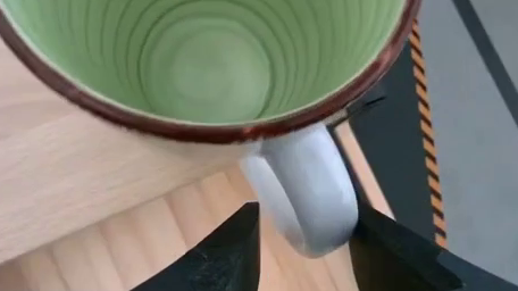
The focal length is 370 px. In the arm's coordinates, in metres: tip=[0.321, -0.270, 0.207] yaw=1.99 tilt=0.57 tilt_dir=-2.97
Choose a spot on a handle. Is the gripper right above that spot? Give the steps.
Handle: at (297, 174)
Spot straight below the gripper: (308, 214)
Gap right in the picture: about -0.008 m
Gap up in the picture: about 0.008 m
Picture right, in the arm's axes = (cos(yaw), sin(yaw)) = (cos(1.99), sin(1.99)) = (-0.407, 0.913)
Picture up, in the arm's axes = (-sin(yaw), cos(yaw)) = (-0.913, -0.407)
Move = gap right * picture right + gap up * picture up = -0.008 * (-0.407, 0.913) + 0.008 * (-0.913, -0.407) = (-0.004, -0.011) m
Target = tip + move = (0.321, -0.270) + (-0.004, -0.011) = (0.317, -0.281) m
Length of the move = sqrt((-0.004)^2 + (-0.011)^2) = 0.012 m
Lined up (within 0.02 m)? 0.012 < 0.02, so yes
